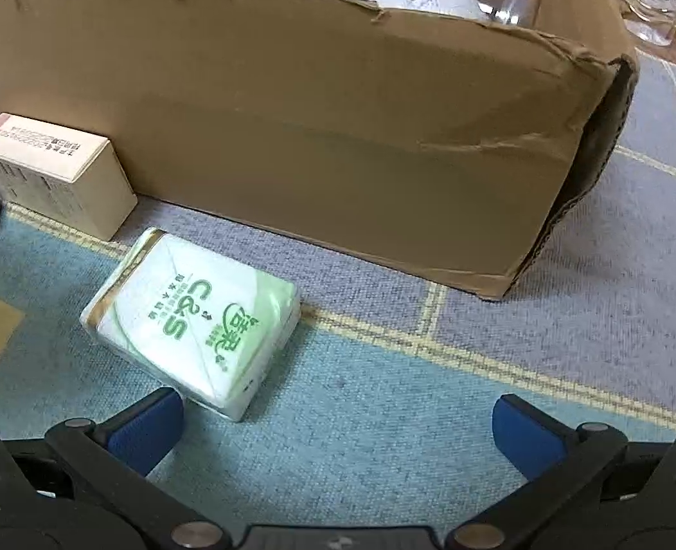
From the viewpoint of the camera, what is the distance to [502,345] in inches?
6.50

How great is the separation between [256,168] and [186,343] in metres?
0.062

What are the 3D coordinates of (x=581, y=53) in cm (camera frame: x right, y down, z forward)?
(5.3, -4.8, 8.6)

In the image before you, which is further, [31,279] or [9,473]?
[31,279]

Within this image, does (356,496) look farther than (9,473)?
Yes

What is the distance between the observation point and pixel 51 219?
0.196 m

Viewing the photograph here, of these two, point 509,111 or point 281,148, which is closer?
point 509,111

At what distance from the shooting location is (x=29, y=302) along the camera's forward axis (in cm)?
17.1

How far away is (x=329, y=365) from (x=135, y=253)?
0.261ft

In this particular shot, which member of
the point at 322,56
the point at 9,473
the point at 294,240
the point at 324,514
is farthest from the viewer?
the point at 294,240

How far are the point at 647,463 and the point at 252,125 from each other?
0.135 metres

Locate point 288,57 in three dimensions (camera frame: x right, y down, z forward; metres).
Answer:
(-0.013, -0.055, 0.112)

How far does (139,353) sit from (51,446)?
0.223 feet

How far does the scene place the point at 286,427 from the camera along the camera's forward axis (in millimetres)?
148

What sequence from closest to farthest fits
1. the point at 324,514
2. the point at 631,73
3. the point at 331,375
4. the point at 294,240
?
1. the point at 631,73
2. the point at 324,514
3. the point at 331,375
4. the point at 294,240

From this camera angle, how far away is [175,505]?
6.2 cm

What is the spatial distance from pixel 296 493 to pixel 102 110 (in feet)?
0.491

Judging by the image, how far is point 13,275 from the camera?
0.178 m

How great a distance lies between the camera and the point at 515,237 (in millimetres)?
143

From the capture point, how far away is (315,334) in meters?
0.167

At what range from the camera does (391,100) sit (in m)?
0.114

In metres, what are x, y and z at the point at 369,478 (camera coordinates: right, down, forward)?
(0.010, 0.063, 0.139)

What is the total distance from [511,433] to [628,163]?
187mm
